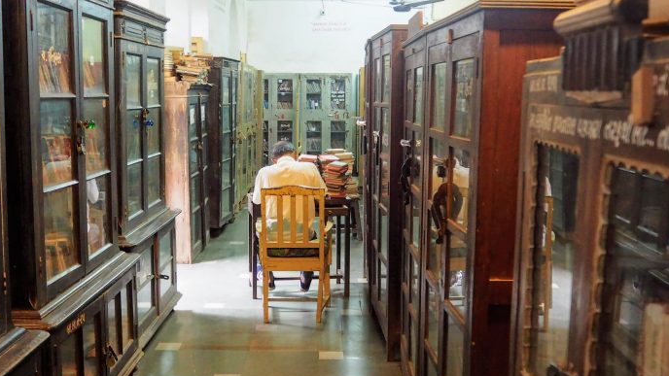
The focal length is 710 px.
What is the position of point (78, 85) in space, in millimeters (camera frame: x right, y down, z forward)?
(-1284, -517, 3541)

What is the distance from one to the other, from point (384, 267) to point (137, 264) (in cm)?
167

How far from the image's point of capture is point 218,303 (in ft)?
19.7

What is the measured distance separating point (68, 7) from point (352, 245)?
5.31 metres

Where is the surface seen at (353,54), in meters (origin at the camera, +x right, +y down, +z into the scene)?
(0.39, -2.76, 14.76)

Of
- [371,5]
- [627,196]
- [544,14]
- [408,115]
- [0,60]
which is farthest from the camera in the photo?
[371,5]

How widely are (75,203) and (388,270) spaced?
1999 mm

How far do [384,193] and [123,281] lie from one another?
5.87 ft

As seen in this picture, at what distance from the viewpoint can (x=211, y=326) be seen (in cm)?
542

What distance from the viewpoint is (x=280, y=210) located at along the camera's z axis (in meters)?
5.23

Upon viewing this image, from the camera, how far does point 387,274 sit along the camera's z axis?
466cm

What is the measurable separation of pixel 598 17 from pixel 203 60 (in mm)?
7231

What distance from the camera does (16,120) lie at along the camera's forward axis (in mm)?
2986

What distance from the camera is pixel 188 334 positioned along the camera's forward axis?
17.2 ft

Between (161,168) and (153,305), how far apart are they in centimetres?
111

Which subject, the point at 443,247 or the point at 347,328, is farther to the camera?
the point at 347,328

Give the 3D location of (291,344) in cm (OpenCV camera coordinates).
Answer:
(-31, 111, 506)

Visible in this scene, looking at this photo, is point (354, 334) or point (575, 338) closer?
point (575, 338)

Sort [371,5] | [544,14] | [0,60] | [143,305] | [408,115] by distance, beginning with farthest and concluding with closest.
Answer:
[371,5], [143,305], [408,115], [0,60], [544,14]

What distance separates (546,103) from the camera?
5.15 ft

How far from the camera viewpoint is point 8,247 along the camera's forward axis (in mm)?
2909

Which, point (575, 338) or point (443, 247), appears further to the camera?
point (443, 247)

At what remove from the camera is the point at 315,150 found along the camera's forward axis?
13.2 meters
